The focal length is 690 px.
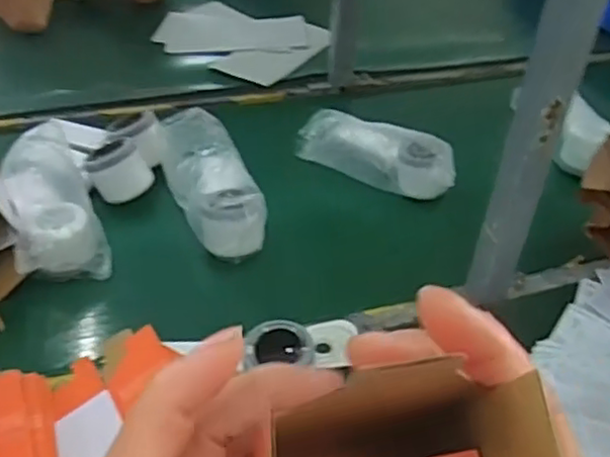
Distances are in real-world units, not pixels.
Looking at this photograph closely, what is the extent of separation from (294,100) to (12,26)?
41.8cm

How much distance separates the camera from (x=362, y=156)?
80.0 centimetres

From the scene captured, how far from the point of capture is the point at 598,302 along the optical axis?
2.117 feet

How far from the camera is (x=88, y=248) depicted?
2.206 feet

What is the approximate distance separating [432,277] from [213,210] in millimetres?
279

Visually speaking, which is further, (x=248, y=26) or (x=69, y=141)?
(x=248, y=26)

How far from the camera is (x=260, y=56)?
99.5cm

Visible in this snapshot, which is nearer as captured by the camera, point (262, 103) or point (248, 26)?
point (262, 103)

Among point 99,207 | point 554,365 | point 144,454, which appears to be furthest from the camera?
point 99,207

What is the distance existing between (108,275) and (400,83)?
1.645 feet

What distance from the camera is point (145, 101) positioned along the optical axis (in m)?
0.920

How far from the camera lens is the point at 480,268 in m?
0.637

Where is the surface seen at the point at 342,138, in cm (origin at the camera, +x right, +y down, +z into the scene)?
(4.4, -10.5, 79.8)

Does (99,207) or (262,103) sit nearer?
(99,207)

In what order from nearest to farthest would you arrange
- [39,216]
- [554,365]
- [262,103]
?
[554,365]
[39,216]
[262,103]

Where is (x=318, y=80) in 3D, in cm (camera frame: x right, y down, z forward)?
(1.9, -20.9, 97.0)

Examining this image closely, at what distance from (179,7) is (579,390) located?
2.761 ft

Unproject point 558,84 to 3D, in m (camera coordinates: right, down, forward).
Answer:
(0.189, -0.107, 0.502)

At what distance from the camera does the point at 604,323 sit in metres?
0.624

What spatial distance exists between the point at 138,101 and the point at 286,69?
8.14 inches

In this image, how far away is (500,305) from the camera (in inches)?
26.27

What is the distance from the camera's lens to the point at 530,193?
570 millimetres

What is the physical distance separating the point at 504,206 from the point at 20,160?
48.5 cm
